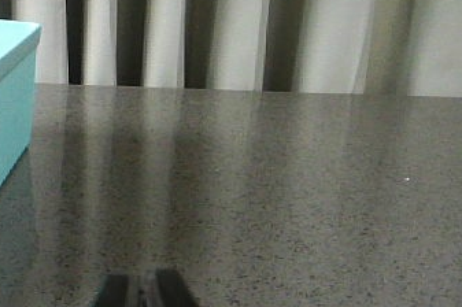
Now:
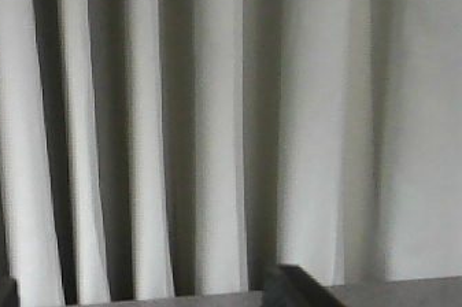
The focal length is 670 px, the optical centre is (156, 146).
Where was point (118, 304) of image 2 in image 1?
[125, 88]
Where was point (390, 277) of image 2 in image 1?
[412, 91]
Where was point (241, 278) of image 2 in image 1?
[256, 79]
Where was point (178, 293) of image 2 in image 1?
[188, 90]
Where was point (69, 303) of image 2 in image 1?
[73, 82]
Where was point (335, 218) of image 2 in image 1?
[365, 16]
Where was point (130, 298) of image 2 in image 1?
[137, 89]
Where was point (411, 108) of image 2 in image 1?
out of view
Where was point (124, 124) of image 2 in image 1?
out of view
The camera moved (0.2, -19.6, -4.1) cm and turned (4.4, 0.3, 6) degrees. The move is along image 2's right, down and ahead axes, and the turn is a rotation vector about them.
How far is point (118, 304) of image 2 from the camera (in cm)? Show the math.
Same point in image 1: (125, 88)
Lens distortion: small
Corrected for the turn = (125, 88) rotated by (-4.4, -0.3, -6) degrees = (118, 143)
Shift in y = 143 − 304 = -161 px
Pixels from centre = 143 − 146 = -3 px
Depth = (focal length × move down − pixels from centre × move ahead) / shift = (670 × (-19.6) − (-3) × (-4.1)) / (-161) = (-13132 − 12.3) / (-161) = -13144.3 / (-161) = 81.6 cm
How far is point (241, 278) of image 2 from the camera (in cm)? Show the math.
Same point in image 1: (256, 79)
Lens distortion: small
Corrected for the turn = (256, 79) rotated by (-4.4, -0.3, -6) degrees = (247, 121)
Shift in y = 121 − 278 = -157 px
Pixels from centre = 121 − 146 = -25 px
Depth = (focal length × move down − pixels from centre × move ahead) / shift = (670 × (-19.6) − (-25) × (-4.1)) / (-157) = (-13132 − 102.5) / (-157) = -13234.5 / (-157) = 84.3 cm
